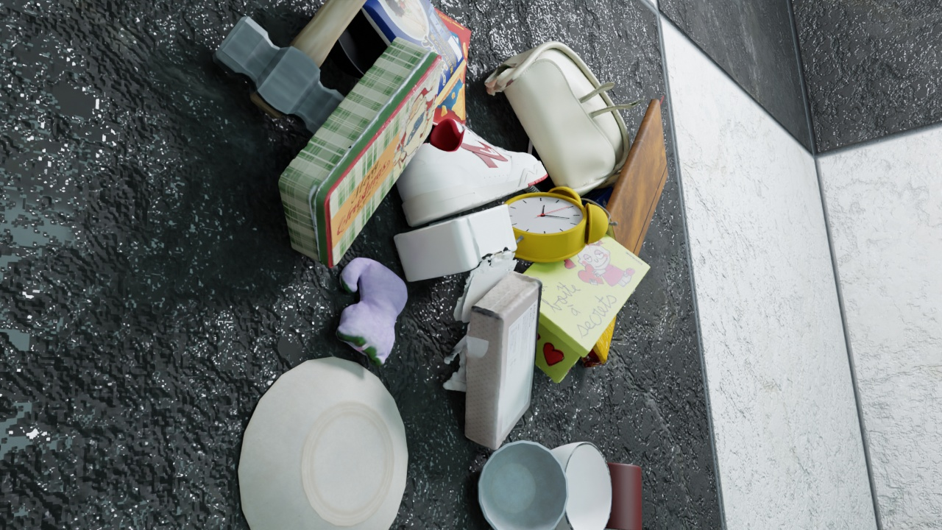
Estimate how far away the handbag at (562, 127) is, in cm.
92.8
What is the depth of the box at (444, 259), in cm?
73.1
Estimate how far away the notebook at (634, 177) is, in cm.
102.1
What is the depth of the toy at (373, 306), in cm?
65.6
